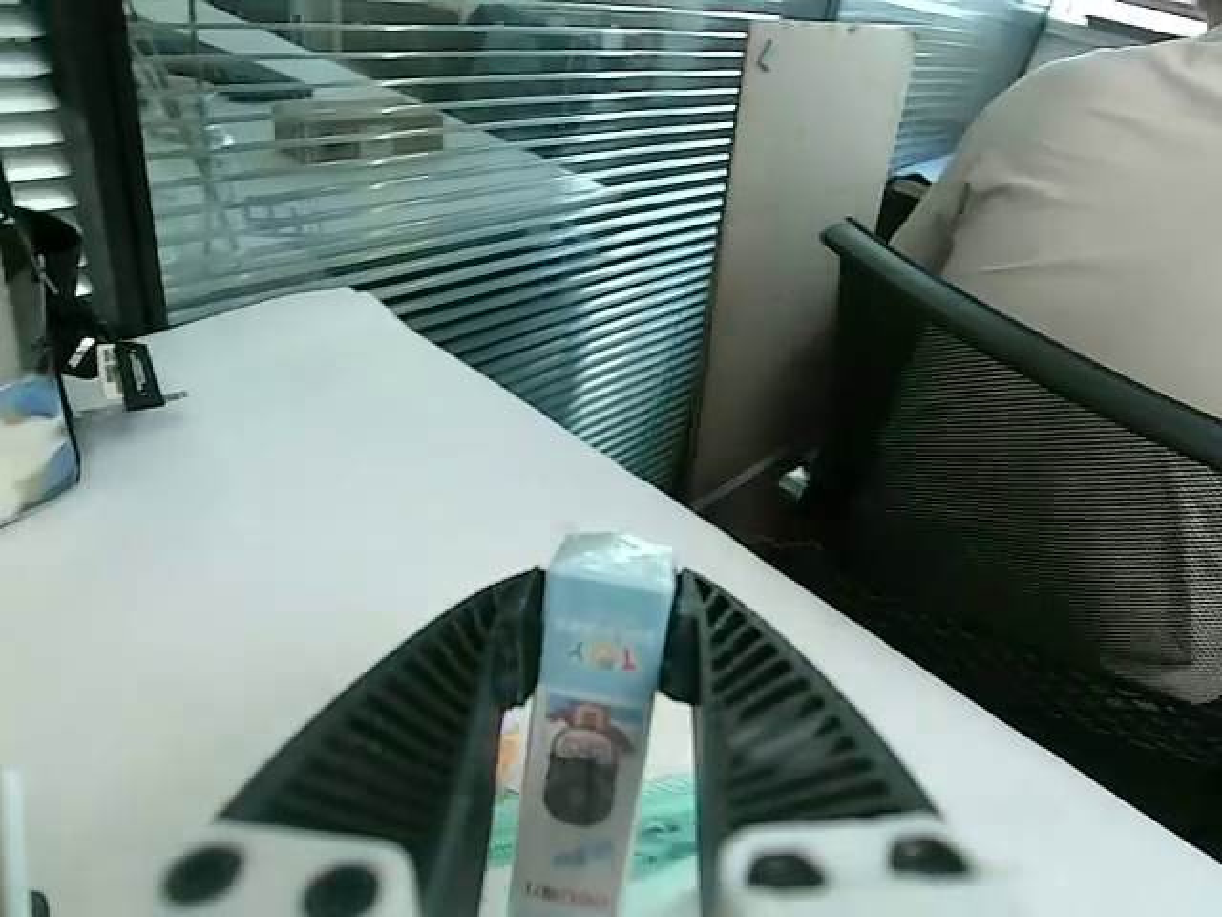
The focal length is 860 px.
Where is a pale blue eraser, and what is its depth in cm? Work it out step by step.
Location: (602, 725)
Edges: (529, 720), (648, 739)
Size in pixels = sqrt((648 - 529)^2 + (739 - 720)^2) = 121 px
True size ≈ 1.9 cm
Depth = focal length * true size / size in pixels = 860 * 1.9 / 121 = 13.5 cm
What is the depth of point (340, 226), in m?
0.80
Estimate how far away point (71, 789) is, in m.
0.37
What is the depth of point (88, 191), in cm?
60.0
